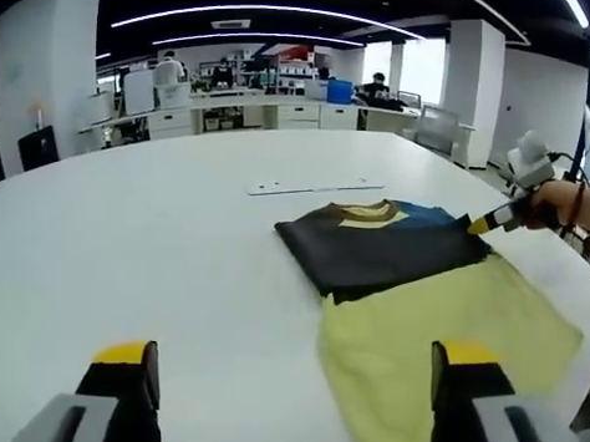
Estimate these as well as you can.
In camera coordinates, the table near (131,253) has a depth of 34 cm.
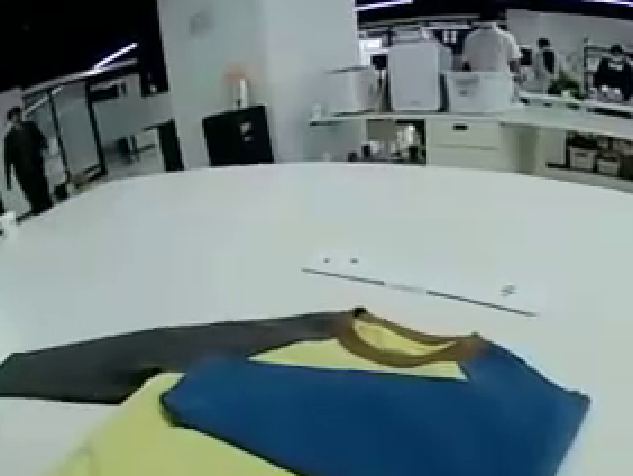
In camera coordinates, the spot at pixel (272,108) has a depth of 305 cm.
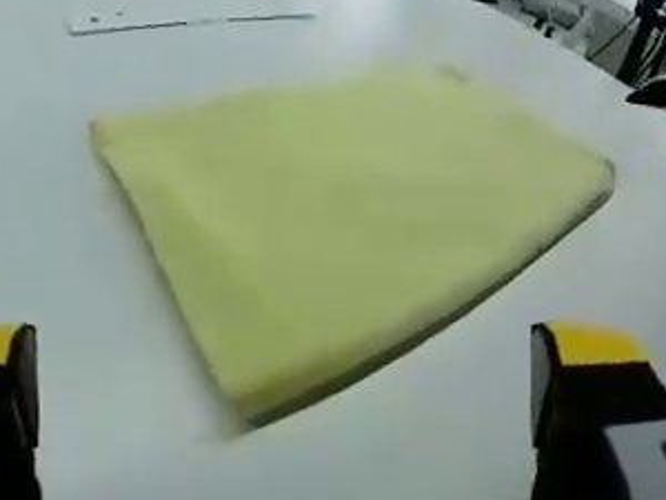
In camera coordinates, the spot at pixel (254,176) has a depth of 28 cm.
